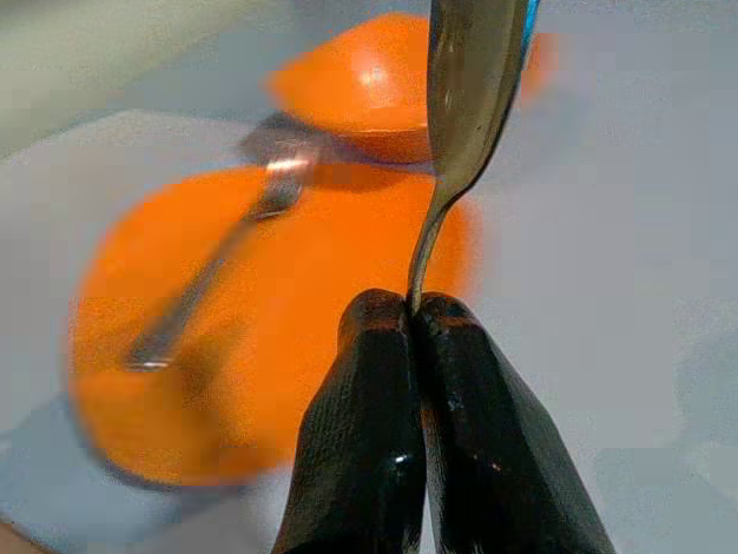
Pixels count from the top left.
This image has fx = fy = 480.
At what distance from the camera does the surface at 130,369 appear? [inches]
9.4 in
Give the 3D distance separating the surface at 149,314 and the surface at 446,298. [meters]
0.221 m
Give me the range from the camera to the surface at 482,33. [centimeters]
8.0 cm
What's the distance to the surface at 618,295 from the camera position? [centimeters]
23.6 cm
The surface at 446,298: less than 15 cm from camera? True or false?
true
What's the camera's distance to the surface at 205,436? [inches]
8.1 in
